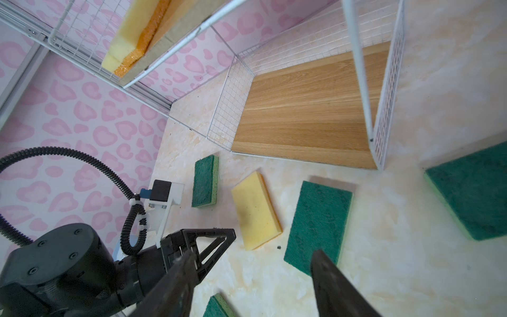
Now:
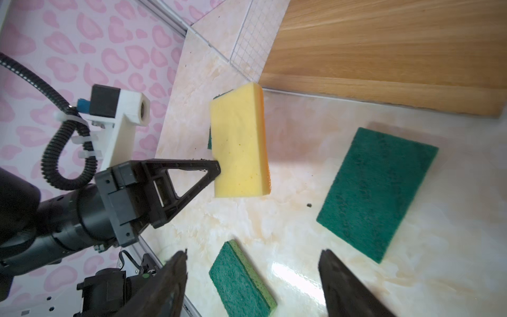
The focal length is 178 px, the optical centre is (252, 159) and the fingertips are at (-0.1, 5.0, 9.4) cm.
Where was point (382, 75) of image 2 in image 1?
[313, 143]
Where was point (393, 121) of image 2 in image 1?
[325, 174]
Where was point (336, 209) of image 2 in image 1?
[296, 247]
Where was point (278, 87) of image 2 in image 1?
[247, 151]
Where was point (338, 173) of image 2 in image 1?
[294, 217]
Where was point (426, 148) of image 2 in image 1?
[344, 193]
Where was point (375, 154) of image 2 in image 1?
[315, 200]
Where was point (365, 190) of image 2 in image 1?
[313, 228]
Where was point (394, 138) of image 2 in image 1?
[325, 187]
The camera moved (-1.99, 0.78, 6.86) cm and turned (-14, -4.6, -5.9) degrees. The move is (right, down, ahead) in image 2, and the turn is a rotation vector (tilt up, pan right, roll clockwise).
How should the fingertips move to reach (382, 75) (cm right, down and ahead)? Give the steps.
Same point in image 1: (313, 143)
Lens distortion: small
Without the rotation = (313, 143) rotated by (14, 4.6, 5.9) degrees = (337, 104)
Parallax in x = 337 - 382 = -45 px
Pixels from centre = 337 - 252 = 85 px
Depth = (focal length × move right - pixels from centre × move ahead) / parallax = (178 × (-1.99) - 85 × 6.86) / (-45) = (-354.22 - 583.1) / (-45) = -937.32 / (-45) = 20.8 cm
Right of the camera ≈ 15.3 cm
Down from the camera ≈ -9.2 cm
Offset = (right, down, depth) - fingertips = (15.3, -9.2, 20.8) - (-0.1, 5.0, 9.4) = (15.4, -14.2, 11.4) cm
Would the fingertips close on that exact spot? no
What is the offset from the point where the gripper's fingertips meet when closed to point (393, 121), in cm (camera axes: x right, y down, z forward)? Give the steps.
Same point in image 1: (325, 174)
Lens distortion: small
Without the rotation = (325, 174) rotated by (14, 4.6, 5.9) degrees = (343, 139)
Parallax in x = 343 - 393 = -50 px
Pixels from centre = 343 - 252 = 91 px
Depth = (focal length × move right - pixels from centre × move ahead) / parallax = (178 × (-1.99) - 91 × 6.86) / (-50) = (-354.22 - 624.26) / (-50) = -978.48 / (-50) = 19.6 cm
Right of the camera ≈ 15.6 cm
Down from the camera ≈ -4.0 cm
Offset = (right, down, depth) - fingertips = (15.6, -4.0, 19.6) - (-0.1, 5.0, 9.4) = (15.7, -9.0, 10.2) cm
Would the fingertips close on that exact spot? no
